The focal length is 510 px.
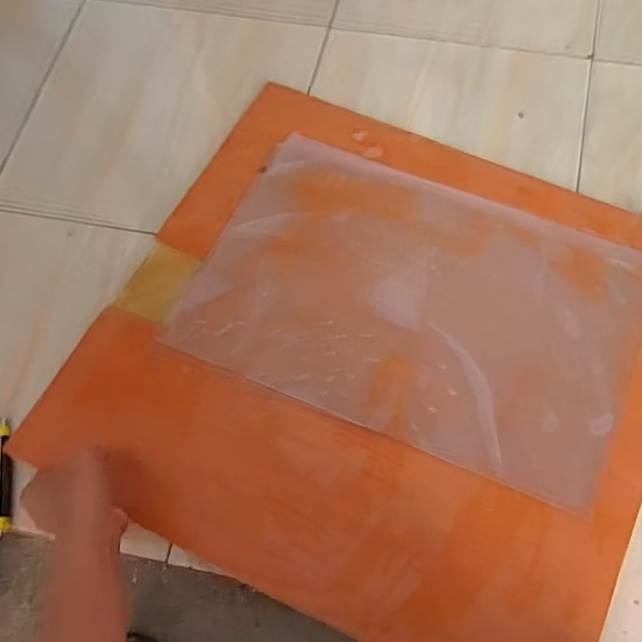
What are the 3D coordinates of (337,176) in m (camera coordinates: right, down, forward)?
(0.028, -0.182, 0.711)

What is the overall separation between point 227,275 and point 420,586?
424mm

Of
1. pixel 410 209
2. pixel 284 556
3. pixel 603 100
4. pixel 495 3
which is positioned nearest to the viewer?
pixel 284 556

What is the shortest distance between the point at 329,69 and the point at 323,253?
0.324 metres

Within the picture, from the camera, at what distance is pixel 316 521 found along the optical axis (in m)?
0.528

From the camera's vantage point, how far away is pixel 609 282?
1.941ft

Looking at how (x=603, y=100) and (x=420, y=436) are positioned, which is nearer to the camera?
(x=420, y=436)

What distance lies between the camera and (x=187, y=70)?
0.831 m

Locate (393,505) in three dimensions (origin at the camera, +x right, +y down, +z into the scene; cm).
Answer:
(7.8, 19.7, 51.6)

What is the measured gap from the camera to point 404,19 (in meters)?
0.845

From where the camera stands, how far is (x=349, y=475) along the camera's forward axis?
539 mm

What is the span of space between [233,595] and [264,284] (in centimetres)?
36.1

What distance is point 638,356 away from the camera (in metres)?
0.548

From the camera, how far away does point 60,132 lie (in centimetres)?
83.7

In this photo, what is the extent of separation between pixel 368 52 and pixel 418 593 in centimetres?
74.4

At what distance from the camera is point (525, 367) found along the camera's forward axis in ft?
1.828

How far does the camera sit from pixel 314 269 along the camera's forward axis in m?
0.654

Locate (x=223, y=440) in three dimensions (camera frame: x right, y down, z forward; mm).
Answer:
(-104, 135, 572)

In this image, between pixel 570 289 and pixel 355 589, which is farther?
pixel 570 289

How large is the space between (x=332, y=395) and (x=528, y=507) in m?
0.245

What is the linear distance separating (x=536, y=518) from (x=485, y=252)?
31.8cm

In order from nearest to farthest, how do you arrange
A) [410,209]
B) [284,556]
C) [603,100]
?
[284,556]
[410,209]
[603,100]

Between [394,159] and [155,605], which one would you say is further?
[394,159]
